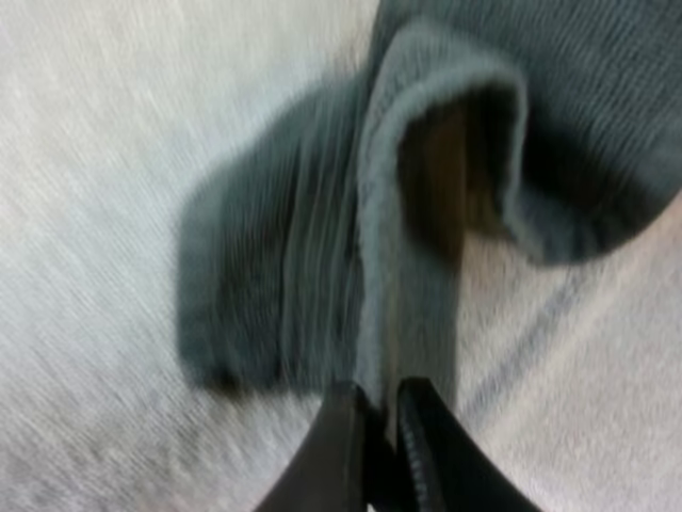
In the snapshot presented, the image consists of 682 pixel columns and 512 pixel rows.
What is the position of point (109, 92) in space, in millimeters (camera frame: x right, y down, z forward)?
(-114, -81, 304)

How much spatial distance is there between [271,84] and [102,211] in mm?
100

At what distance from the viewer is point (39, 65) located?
0.301 m

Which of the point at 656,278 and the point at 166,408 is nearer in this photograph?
the point at 166,408

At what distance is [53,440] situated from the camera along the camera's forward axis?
0.268 meters

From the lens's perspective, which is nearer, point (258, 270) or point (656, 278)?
point (258, 270)

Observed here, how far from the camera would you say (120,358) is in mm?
279

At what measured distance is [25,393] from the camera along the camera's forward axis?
27.0 centimetres

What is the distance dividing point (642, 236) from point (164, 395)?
243 millimetres

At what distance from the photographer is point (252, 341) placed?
208mm

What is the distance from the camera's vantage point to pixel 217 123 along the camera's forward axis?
0.309 m

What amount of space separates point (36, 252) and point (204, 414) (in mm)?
101

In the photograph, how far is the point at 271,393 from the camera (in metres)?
0.237

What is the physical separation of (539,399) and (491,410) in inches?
0.95

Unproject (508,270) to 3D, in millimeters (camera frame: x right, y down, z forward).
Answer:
(70, 1, 293)

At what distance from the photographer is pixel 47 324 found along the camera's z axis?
0.910 feet

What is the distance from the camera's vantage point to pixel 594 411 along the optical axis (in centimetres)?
30.7

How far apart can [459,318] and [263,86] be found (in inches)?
5.82

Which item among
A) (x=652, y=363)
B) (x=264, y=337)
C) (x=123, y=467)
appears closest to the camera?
(x=264, y=337)

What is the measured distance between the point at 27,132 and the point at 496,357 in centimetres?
23.7

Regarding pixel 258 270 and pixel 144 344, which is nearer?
pixel 258 270

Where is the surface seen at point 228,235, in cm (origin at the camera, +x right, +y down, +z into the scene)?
(-4.1, -1.1, 21.2)

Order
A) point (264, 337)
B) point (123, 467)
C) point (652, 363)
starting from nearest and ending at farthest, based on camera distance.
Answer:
point (264, 337) < point (123, 467) < point (652, 363)
